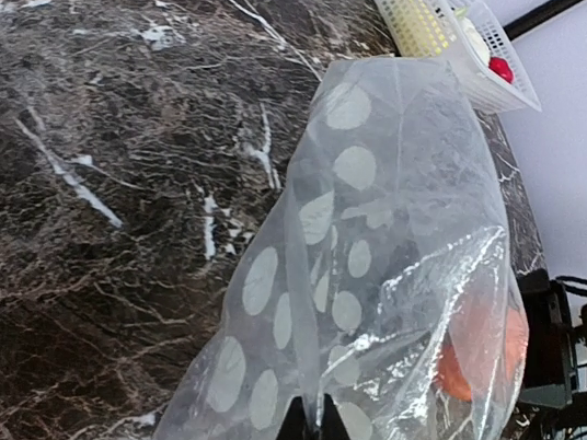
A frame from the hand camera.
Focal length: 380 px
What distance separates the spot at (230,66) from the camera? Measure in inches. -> 10.5 inches
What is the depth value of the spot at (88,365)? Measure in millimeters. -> 153 millimeters
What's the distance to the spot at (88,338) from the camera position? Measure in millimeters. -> 157 millimeters
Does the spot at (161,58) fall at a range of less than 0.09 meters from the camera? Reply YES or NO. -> NO
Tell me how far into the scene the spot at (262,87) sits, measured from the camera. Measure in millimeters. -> 279 millimeters
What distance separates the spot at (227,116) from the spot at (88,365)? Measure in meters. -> 0.179 meters
